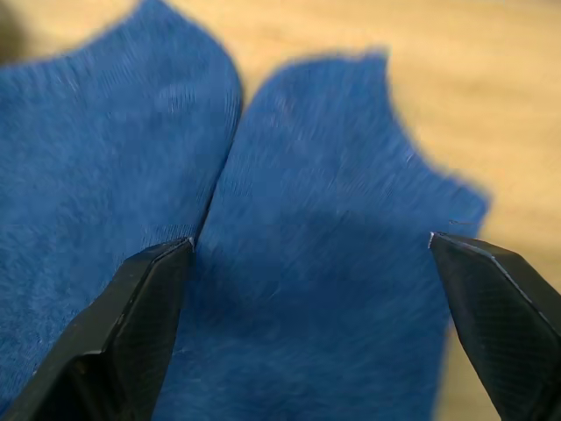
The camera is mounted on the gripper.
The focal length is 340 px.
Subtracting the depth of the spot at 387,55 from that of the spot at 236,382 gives -4.3 cm.
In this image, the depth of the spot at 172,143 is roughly 11.3 cm.
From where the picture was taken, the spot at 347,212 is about 10.6 cm away.
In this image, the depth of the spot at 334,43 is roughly 13.7 cm.
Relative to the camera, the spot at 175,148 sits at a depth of 11.2 cm.
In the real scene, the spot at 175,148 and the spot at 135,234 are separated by 3.1 cm, point to point.
